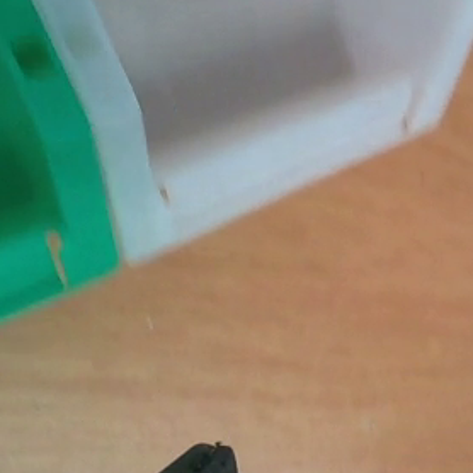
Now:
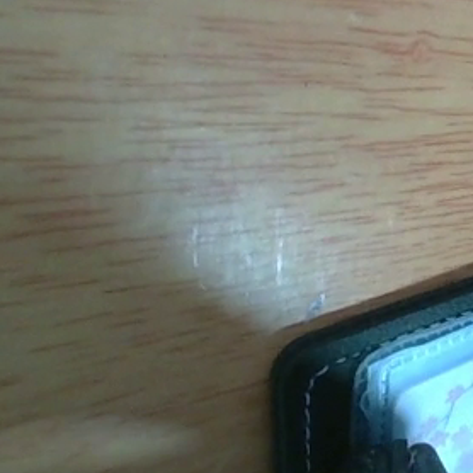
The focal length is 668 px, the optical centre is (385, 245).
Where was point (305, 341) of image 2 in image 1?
out of view
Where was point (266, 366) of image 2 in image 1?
out of view
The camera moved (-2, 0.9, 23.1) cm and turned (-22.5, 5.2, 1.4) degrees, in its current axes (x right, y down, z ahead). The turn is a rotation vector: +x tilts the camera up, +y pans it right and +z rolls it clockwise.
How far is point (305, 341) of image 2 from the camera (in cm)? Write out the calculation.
In image 1: out of view, so can't triangulate
Estimated depth ≈ 8.3 cm
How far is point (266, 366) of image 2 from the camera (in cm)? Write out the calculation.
In image 1: out of view, so can't triangulate
Estimated depth ≈ 8.2 cm
